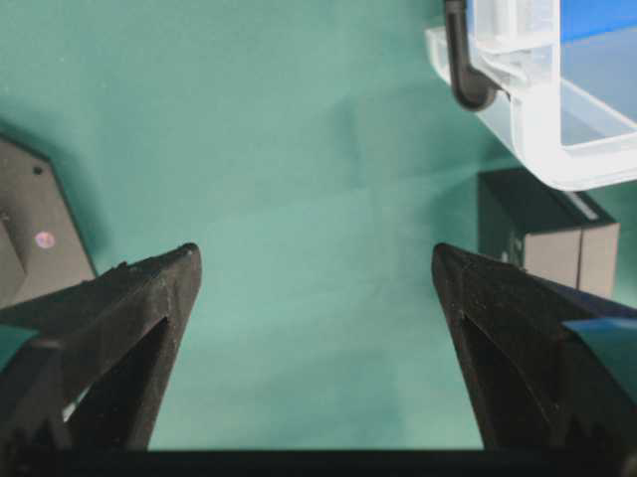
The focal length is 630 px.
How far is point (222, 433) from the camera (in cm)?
50.3
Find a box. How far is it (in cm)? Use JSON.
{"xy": [555, 234], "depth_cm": 34.2}
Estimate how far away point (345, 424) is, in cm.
50.9
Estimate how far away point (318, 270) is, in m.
0.44
